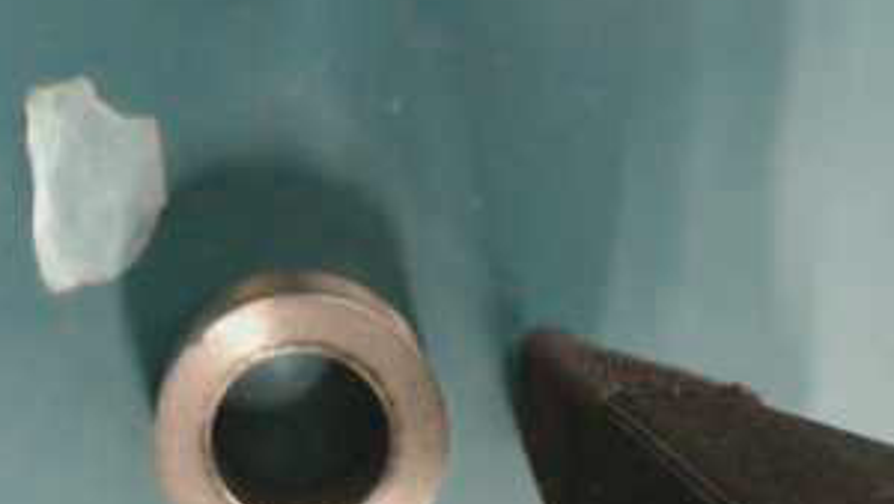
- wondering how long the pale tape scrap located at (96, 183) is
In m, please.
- 0.016m.
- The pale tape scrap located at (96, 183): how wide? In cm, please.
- 1.0cm.
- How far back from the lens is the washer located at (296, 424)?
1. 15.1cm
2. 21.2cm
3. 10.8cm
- 1
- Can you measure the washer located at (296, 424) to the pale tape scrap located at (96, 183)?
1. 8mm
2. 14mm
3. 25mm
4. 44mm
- 3
